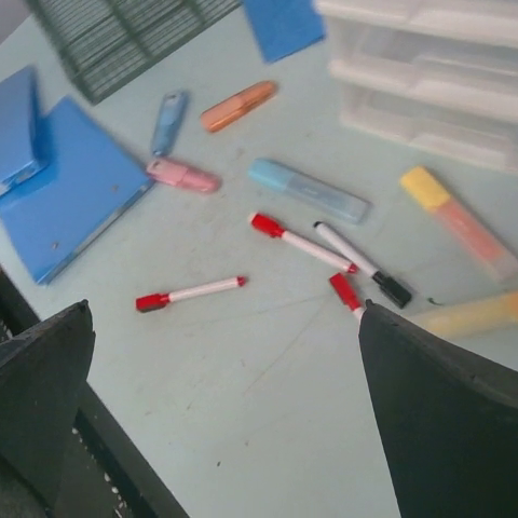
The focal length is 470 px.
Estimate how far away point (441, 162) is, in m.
0.41
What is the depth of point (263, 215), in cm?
44.3
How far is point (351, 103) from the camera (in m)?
0.42
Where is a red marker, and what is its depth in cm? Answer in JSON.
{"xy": [266, 226], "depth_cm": 42.3}
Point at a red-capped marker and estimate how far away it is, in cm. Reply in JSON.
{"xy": [342, 286], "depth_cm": 37.8}
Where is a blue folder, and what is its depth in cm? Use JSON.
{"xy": [63, 207], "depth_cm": 52.2}
